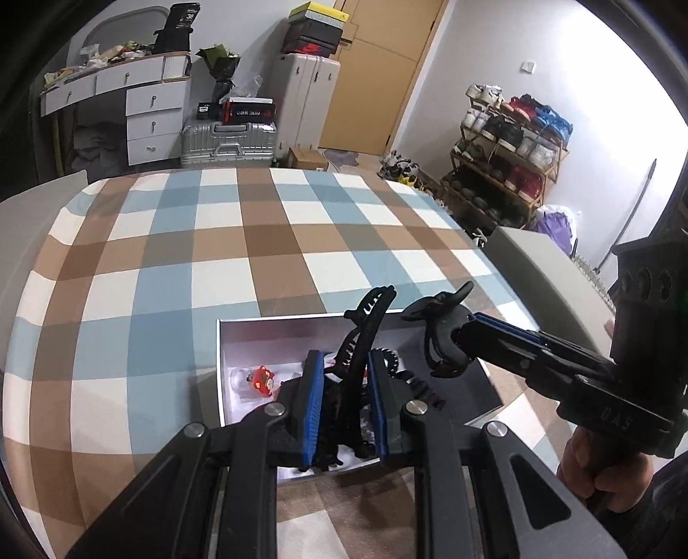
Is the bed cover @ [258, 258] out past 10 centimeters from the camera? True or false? true
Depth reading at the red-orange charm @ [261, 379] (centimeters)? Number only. 17.0
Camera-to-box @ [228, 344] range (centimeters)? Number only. 16.1
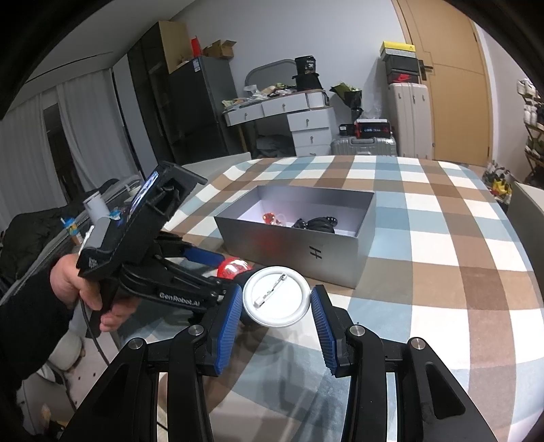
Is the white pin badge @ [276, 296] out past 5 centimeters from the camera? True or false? true
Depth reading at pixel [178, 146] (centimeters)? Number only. 220.8
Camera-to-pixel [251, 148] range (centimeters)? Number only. 205.7
